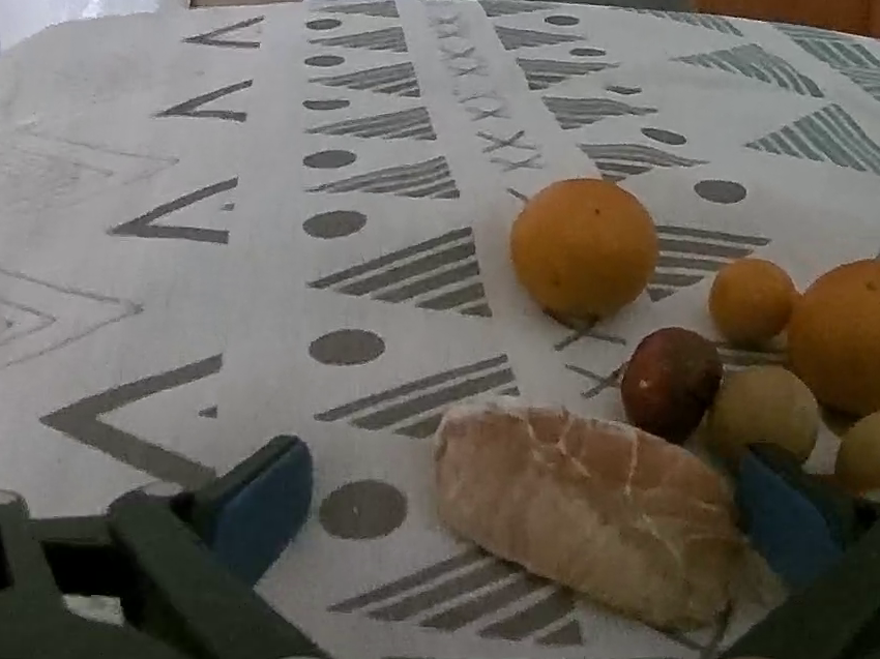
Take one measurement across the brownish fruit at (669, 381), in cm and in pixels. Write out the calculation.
Real size ~ 2.0 cm
Edges: (629, 361), (711, 402)
Apparent size = sqrt((711 - 629)**2 + (402 - 361)**2) = 92 px
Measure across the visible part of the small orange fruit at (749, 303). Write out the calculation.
Real size ~ 2.4 cm
Edges: (736, 345), (764, 259)
Apparent size = sqrt((764 - 736)**2 + (345 - 259)**2) = 90 px
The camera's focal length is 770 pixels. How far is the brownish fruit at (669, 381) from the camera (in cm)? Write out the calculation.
Depth = focal length * real size / apparent size = 770 * 2.0 / 92 = 16.7 cm
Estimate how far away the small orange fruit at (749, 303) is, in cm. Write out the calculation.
Depth = focal length * real size / apparent size = 770 * 2.4 / 90 = 20.5 cm
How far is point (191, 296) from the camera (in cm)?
19.1
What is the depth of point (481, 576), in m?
0.141
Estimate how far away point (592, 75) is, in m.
0.331
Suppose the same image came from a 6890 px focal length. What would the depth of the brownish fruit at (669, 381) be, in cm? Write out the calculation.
Depth = focal length * real size / apparent size = 6890 * 2.0 / 92 = 149.8 cm
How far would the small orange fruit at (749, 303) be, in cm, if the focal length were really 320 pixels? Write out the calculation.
Depth = focal length * real size / apparent size = 320 * 2.4 / 90 = 8.5 cm
